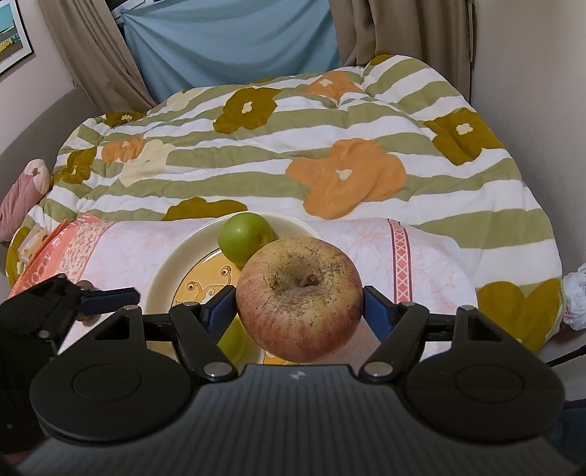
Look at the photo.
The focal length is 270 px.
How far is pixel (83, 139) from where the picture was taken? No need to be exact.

1.02 m

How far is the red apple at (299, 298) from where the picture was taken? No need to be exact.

0.11 m

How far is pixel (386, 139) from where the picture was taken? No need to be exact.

0.64 m

